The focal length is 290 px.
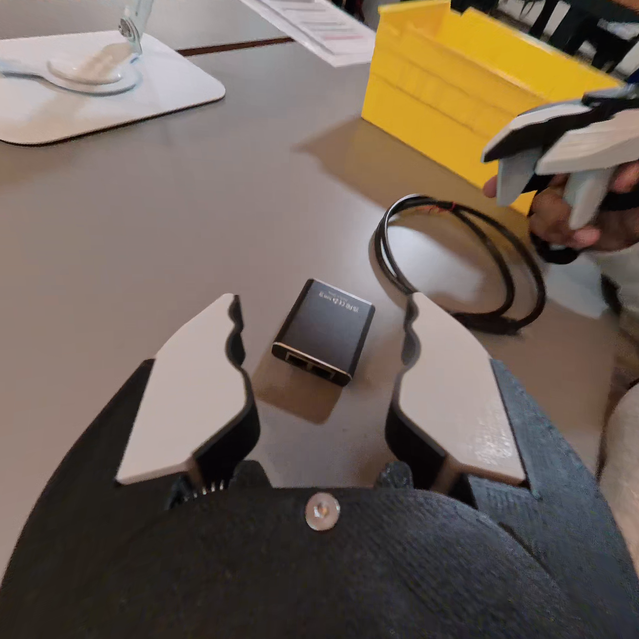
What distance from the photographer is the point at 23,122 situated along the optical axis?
243 millimetres

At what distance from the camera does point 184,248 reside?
21.8 cm

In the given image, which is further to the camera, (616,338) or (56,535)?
(616,338)

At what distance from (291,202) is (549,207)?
21.6cm

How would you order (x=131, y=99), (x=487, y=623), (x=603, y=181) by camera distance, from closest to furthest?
1. (x=487, y=623)
2. (x=603, y=181)
3. (x=131, y=99)

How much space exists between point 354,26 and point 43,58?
21.69 inches

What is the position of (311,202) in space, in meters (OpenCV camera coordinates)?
(-0.008, -0.113, 0.274)

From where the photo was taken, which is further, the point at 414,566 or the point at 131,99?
the point at 131,99

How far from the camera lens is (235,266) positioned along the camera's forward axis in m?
0.219

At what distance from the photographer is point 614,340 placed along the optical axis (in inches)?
10.27

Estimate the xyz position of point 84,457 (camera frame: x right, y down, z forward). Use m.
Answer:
(-0.051, 0.030, 0.064)

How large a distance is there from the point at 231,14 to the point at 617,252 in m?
0.636

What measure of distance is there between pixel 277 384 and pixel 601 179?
0.227 meters

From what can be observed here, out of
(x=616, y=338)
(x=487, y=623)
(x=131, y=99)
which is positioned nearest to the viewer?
(x=487, y=623)

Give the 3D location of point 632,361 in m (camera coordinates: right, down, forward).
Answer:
(0.283, 0.037, 0.252)

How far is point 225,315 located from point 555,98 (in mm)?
550

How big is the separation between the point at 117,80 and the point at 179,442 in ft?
1.280

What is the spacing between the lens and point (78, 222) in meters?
0.210

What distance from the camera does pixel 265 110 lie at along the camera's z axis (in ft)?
1.115

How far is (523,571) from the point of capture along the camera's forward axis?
43 millimetres

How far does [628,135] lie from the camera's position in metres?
0.139

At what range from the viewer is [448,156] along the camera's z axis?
1.132 feet

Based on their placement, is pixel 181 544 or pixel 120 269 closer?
pixel 181 544
